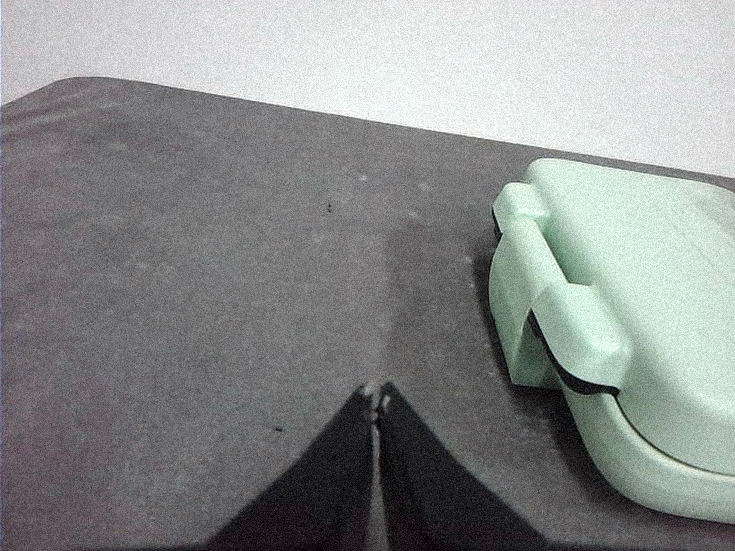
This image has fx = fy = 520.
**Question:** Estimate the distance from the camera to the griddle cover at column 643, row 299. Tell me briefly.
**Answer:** Around 238 mm.

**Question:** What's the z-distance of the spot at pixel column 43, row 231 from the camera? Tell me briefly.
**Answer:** Its depth is about 357 mm.

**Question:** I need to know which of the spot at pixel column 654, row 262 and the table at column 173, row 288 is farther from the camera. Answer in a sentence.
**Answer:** The table at column 173, row 288 is the more distant one.

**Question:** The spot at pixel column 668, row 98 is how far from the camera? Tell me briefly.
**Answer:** Close to 682 mm.

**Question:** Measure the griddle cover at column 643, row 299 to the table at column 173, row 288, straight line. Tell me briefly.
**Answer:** Approximately 265 mm.

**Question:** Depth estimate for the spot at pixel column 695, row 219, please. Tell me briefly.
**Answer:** Maybe 327 mm.

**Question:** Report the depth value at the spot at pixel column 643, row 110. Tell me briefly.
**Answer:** The depth is 690 mm.

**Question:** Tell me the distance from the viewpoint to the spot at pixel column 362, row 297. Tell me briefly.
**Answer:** Maybe 354 mm.

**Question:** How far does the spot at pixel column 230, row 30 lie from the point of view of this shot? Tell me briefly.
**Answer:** Roughly 634 mm.

